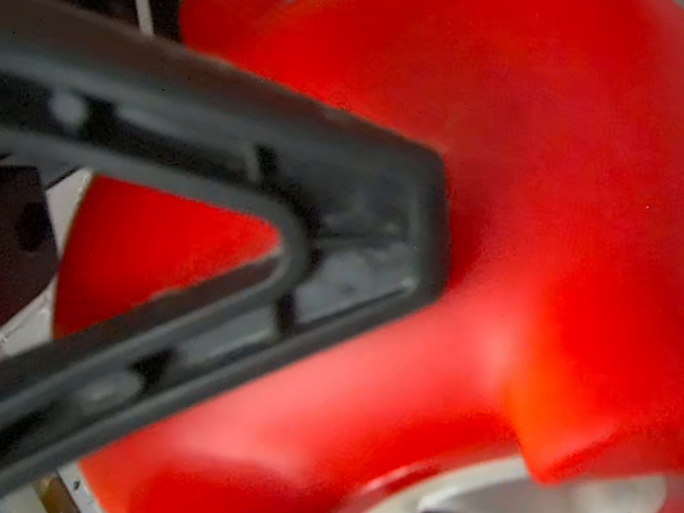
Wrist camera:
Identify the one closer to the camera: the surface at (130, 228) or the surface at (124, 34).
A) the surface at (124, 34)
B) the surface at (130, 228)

A

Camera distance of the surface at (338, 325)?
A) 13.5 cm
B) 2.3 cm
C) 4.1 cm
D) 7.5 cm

D

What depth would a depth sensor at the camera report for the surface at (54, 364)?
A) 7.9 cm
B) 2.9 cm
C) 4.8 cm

A

